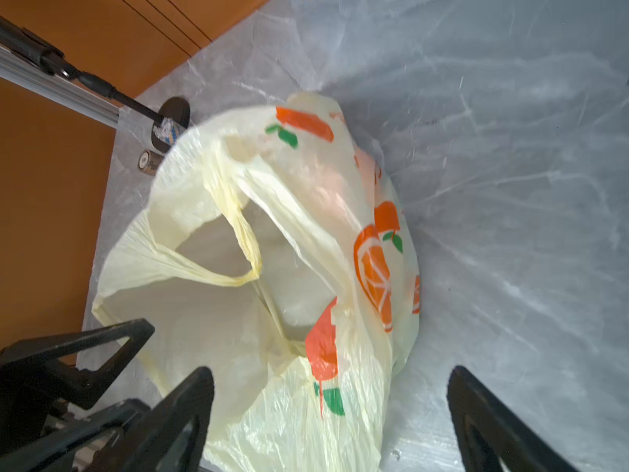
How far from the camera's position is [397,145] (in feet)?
0.975

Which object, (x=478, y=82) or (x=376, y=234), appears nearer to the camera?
(x=376, y=234)

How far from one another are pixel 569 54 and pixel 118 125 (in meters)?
0.937

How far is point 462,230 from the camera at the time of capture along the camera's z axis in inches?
9.72

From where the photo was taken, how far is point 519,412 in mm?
204

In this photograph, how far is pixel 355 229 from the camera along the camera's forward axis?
14.4 cm

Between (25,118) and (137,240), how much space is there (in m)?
0.718

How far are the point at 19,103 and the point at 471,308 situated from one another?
38.30 inches

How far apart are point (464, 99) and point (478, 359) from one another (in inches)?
9.39

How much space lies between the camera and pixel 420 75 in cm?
29.5

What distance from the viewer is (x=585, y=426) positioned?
7.22 inches

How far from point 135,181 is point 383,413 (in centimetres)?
69.9

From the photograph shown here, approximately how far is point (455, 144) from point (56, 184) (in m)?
0.857

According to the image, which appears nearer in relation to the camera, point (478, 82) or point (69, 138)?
point (478, 82)

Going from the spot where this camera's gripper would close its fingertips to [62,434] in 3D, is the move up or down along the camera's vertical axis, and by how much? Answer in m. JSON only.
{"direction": "down", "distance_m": 0.043}

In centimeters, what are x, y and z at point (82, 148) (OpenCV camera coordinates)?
(-59.7, -21.3, 71.6)

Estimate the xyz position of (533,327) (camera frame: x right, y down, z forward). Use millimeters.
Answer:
(180, 70, 207)

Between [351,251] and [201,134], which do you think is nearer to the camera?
[351,251]

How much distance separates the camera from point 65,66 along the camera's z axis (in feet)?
1.346

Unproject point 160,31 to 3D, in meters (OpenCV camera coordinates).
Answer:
(-0.327, -0.410, 0.574)

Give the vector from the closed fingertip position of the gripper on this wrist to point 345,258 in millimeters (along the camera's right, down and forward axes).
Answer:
(12, -37, 42)

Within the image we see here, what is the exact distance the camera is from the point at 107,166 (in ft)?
2.486

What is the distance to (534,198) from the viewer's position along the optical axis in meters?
0.219

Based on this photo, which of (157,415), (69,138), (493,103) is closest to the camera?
(157,415)

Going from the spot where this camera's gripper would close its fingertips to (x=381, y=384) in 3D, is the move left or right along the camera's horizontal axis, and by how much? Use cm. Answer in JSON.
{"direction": "right", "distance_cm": 3.1}

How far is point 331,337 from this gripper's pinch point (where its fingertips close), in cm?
8.5

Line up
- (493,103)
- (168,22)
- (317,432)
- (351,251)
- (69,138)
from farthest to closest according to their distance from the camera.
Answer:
1. (69,138)
2. (168,22)
3. (493,103)
4. (317,432)
5. (351,251)
